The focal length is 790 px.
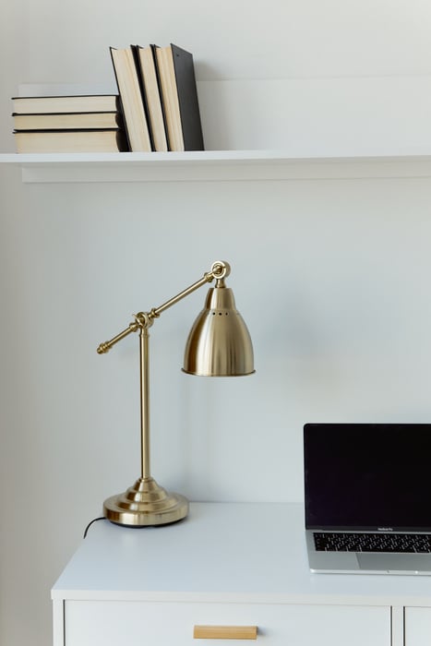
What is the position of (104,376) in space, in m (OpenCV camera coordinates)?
(-0.25, 0.12, 1.79)

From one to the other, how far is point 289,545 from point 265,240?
653 millimetres

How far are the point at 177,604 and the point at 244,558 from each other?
17cm

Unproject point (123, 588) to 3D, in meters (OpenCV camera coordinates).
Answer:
(-0.16, 0.45, 1.33)

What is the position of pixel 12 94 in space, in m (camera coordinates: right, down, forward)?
(-0.45, -0.51, 1.76)

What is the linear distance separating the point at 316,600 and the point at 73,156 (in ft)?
3.07

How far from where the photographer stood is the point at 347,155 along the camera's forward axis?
4.98 feet

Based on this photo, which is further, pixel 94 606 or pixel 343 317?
pixel 343 317

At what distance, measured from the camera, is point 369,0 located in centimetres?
169

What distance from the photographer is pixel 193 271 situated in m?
1.76

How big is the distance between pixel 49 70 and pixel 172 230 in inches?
17.6

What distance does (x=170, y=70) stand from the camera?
1540mm

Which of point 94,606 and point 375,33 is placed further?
point 375,33

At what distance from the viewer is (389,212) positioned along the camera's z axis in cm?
172

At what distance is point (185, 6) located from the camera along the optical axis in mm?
1721

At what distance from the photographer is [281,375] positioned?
1767mm

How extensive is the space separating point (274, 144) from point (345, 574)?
902mm

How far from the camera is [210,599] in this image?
132 centimetres

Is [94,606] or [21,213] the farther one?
[21,213]

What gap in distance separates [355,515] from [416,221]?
2.10ft

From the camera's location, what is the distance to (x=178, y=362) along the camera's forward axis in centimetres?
178
